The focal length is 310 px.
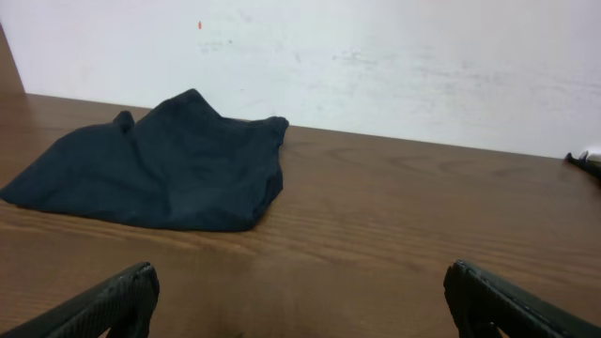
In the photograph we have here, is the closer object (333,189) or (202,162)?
(202,162)

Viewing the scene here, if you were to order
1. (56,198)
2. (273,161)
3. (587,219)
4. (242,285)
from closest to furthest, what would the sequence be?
(242,285) < (56,198) < (273,161) < (587,219)

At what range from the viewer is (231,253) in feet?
1.043

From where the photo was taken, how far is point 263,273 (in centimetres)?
30.2

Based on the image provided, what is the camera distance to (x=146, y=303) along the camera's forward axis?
0.292 ft

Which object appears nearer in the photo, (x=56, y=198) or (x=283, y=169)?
(x=56, y=198)

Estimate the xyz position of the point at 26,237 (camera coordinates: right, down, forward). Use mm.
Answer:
(-277, 68, 303)

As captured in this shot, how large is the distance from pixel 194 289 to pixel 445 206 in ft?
1.157

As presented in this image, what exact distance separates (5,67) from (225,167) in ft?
1.733

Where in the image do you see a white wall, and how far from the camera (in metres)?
(376, 56), 0.552 metres

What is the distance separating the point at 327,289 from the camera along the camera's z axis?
29.4 cm

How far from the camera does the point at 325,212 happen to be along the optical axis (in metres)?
0.395

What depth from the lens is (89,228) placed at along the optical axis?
1.059 feet

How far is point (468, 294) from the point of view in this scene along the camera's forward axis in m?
0.083

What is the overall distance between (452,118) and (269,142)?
387 millimetres

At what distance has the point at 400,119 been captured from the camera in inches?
24.17

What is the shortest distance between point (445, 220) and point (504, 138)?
1.112ft

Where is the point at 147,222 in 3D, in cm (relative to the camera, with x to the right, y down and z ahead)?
(-16.5, 5.7, 32.3)
